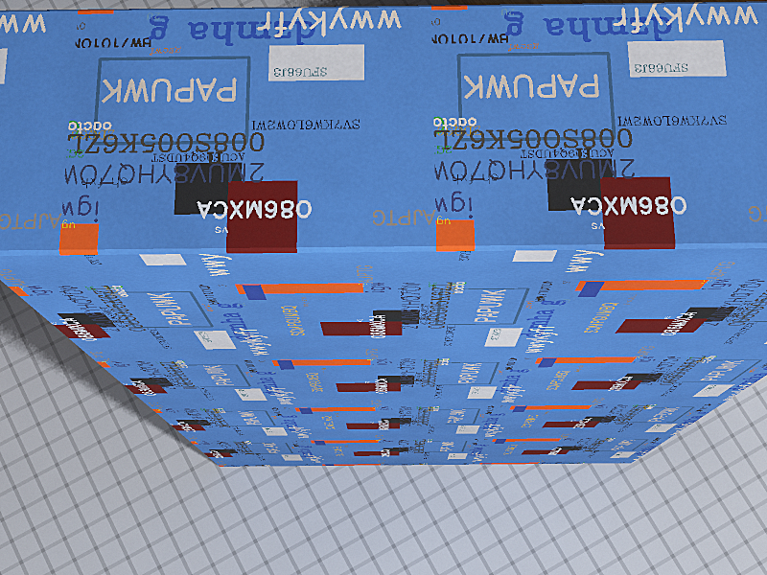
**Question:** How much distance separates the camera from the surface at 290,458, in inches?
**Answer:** Roughly 18.9 inches

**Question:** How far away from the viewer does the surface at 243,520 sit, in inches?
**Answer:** Roughly 19.6 inches

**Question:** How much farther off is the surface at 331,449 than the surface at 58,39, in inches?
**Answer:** Roughly 9.2 inches

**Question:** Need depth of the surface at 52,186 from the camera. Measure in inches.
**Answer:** Roughly 8.4 inches

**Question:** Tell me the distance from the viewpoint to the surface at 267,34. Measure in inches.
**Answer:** Roughly 8.7 inches

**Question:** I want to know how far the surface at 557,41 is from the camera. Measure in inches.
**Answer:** Roughly 8.7 inches

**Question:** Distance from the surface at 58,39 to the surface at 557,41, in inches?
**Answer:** Roughly 3.9 inches

